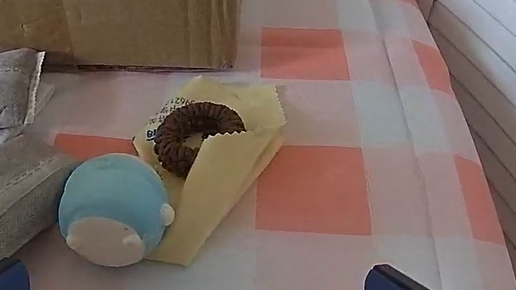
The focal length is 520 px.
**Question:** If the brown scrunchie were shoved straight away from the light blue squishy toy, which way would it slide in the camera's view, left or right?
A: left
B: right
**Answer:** B

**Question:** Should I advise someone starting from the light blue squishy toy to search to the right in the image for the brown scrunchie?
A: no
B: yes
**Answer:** B

